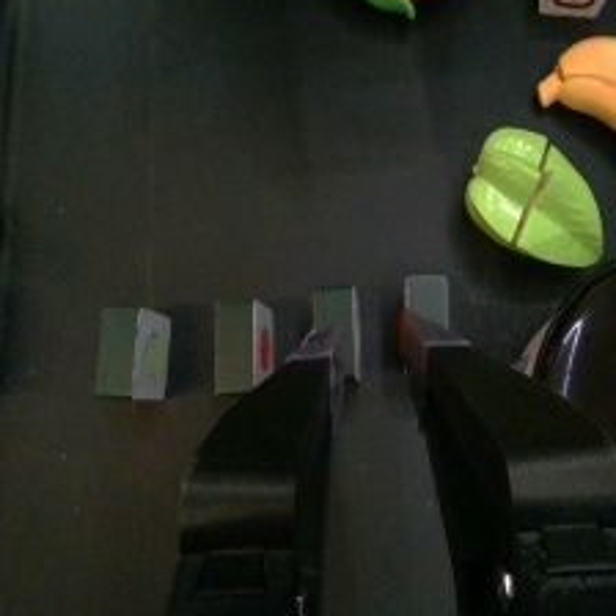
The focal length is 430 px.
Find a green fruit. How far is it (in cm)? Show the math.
Pixel: (521, 191)
Edge pixels: (474, 175), (596, 215)
Size in pixels = √((596 − 474)² + (215 − 175)²) = 128 px
Physical size ≈ 6.6 cm
Distance from the camera = focal length × physical size / size in pixels = 430 × 6.6 / 128 = 22.2 cm
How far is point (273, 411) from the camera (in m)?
0.089
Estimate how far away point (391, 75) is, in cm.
29.7
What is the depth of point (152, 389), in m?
0.254
